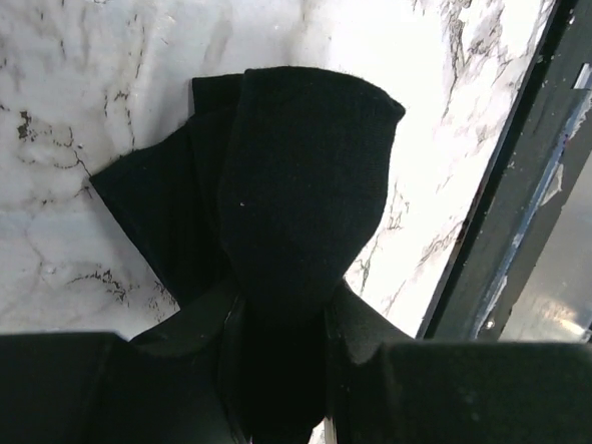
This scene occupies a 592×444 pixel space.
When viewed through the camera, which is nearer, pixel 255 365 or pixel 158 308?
pixel 255 365

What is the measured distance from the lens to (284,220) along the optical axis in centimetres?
9.3

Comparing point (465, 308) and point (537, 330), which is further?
point (537, 330)

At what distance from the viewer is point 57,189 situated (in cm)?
10.7

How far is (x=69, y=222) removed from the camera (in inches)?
4.44

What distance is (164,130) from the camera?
0.12m

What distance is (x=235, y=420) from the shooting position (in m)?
0.09

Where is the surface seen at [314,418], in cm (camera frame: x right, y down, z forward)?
(0.5, 5.4, 10.7)

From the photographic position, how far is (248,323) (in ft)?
0.34

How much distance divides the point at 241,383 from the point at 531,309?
40.8cm

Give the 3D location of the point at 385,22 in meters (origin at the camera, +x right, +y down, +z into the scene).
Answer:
(0.034, -0.075, 0.146)

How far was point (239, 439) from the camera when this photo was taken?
0.305 feet

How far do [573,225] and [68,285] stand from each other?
420mm

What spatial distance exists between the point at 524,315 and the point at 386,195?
37.6 centimetres

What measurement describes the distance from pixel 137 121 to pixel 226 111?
26 millimetres

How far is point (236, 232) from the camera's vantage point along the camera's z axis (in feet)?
0.32

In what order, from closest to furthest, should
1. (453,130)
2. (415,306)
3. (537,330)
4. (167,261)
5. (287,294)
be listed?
(287,294), (167,261), (453,130), (415,306), (537,330)

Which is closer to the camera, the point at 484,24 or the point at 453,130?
the point at 484,24

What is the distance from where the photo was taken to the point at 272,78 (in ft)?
0.31

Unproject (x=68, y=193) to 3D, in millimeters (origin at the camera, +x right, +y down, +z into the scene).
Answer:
(-63, -8, 110)

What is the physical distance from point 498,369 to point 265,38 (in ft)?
0.39

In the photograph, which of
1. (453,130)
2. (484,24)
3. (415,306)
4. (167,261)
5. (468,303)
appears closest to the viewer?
(167,261)

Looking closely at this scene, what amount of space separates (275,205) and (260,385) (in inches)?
1.96
